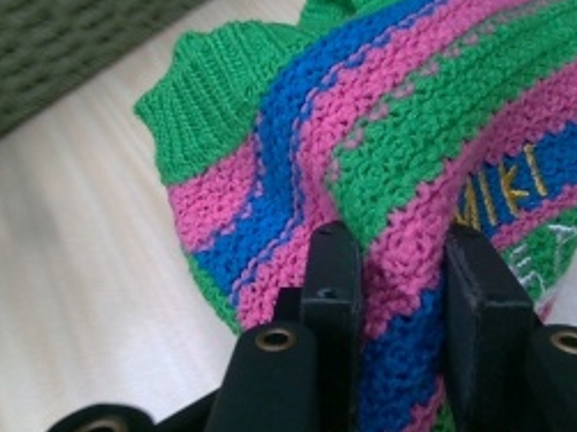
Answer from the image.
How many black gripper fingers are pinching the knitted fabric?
Two fingers
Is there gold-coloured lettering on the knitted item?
Yes, there is gold-coloured lettering on it.
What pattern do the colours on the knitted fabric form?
The colours form stripes of green, pink and blue.
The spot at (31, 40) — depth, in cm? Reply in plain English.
The spot at (31, 40) sits about 30.2cm away.
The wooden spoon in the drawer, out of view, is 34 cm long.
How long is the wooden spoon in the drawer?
34 cm
